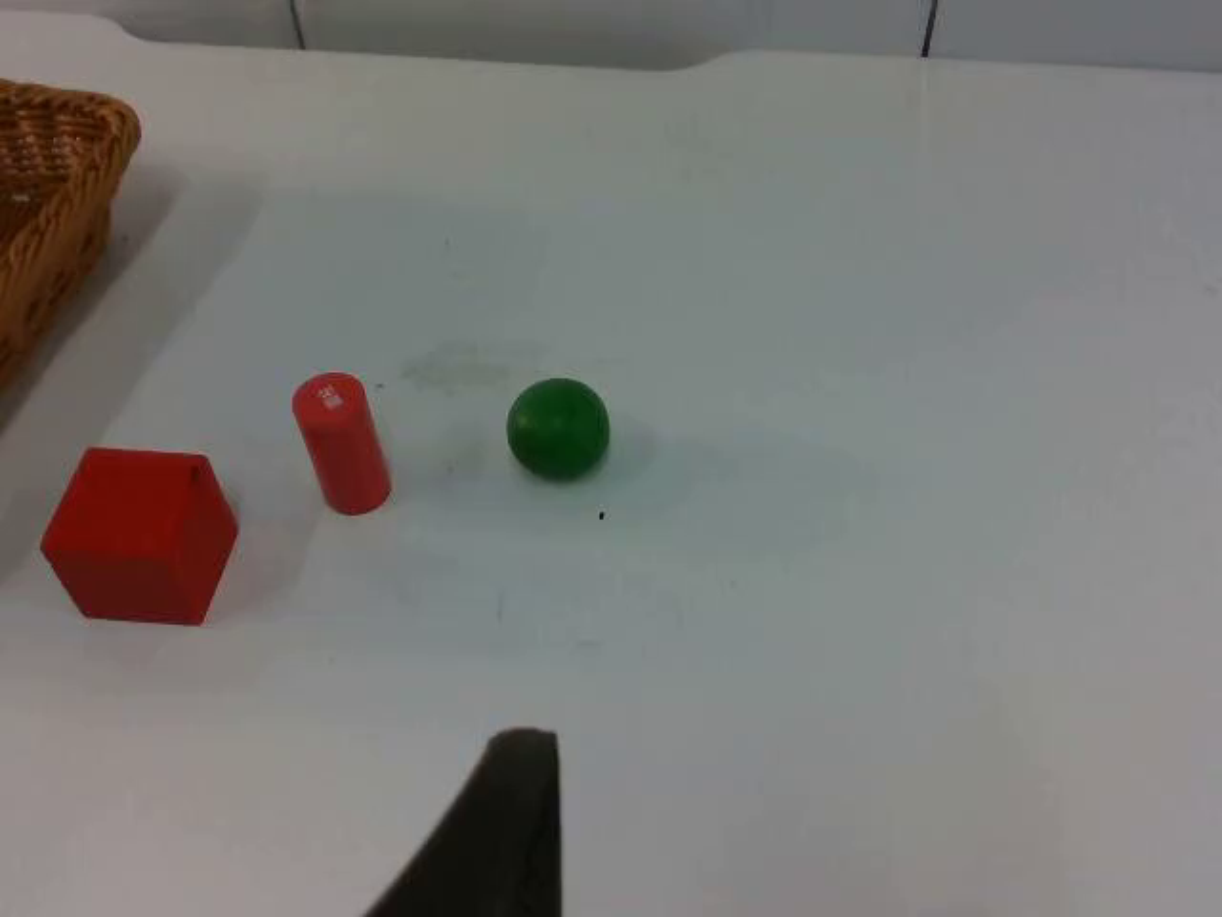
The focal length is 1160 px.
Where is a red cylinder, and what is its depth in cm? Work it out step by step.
Location: (333, 415)
Edge pixels: (311, 454), (375, 432)
Size in the image = sqrt((375 - 311)^2 + (454 - 432)^2) = 68 px
True size ≈ 2.6 cm
Distance = focal length * true size / size in the image = 1160 * 2.6 / 68 = 44.4 cm
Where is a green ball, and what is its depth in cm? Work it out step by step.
Location: (558, 428)
Edge pixels: (506, 429), (608, 429)
Size in the image = 608 - 506 = 102 px
True size ≈ 4.3 cm
Distance = focal length * true size / size in the image = 1160 * 4.3 / 102 = 48.9 cm
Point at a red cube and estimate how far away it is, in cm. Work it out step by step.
Location: (142, 533)
Edge pixels: (47, 530), (234, 542)
Size in the image = sqrt((234 - 47)^2 + (542 - 530)^2) = 187 px
True size ≈ 7.3 cm
Distance = focal length * true size / size in the image = 1160 * 7.3 / 187 = 45.3 cm
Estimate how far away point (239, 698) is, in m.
0.443
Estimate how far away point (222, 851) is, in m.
0.404
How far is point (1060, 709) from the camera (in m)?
0.430
